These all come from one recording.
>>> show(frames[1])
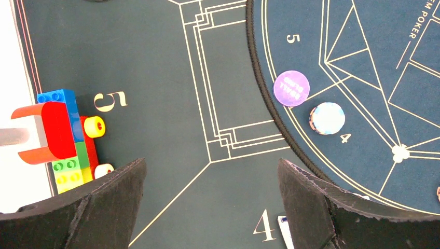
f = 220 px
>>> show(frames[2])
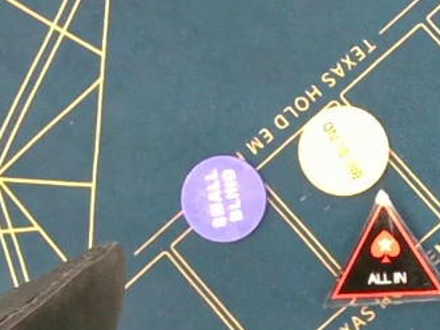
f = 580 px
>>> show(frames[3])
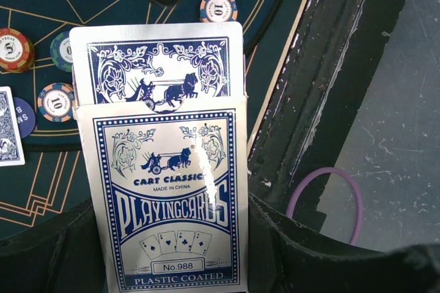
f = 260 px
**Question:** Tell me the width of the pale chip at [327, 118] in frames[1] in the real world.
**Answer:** 4.4 cm

